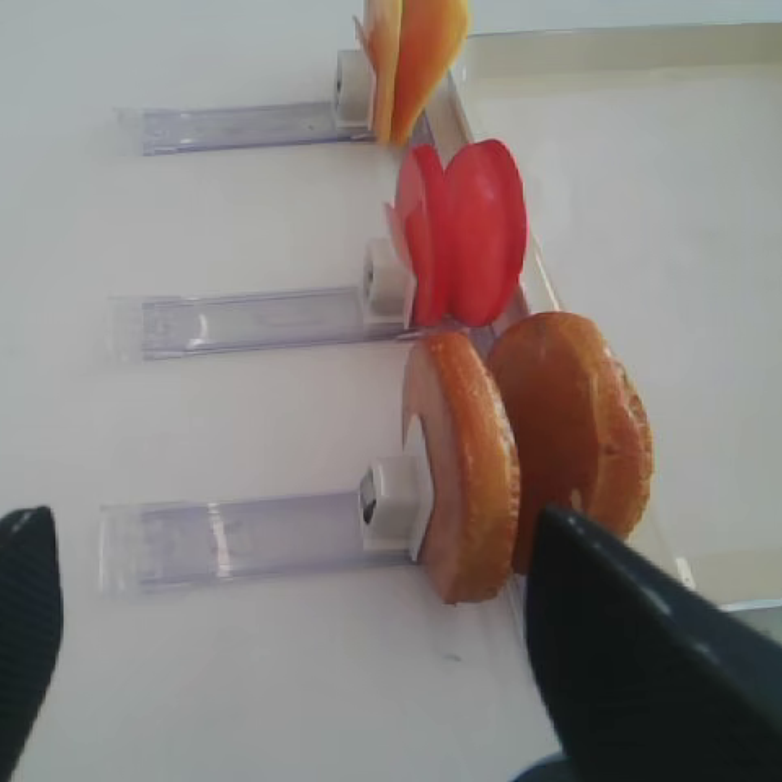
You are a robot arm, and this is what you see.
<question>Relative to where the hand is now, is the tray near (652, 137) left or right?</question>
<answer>Pretty sure it's right.</answer>
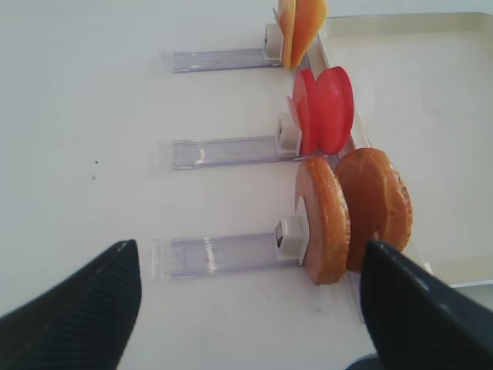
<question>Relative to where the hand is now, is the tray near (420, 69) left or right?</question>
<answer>Pretty sure it's right.</answer>
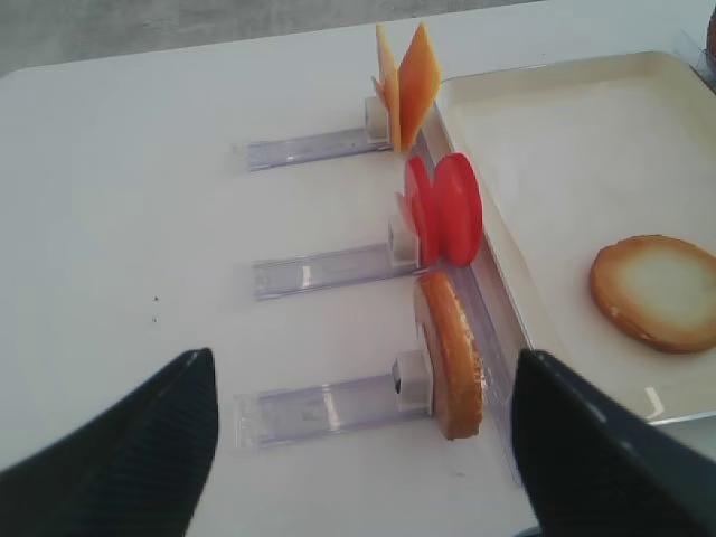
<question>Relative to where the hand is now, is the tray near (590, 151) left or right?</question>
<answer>Pretty sure it's right.</answer>
